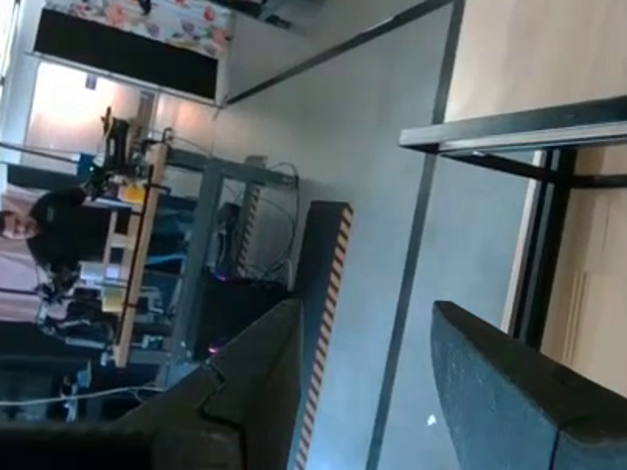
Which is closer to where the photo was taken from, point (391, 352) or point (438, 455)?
Point (438, 455).
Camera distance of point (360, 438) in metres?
2.14m.
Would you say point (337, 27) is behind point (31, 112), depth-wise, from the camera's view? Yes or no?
No.
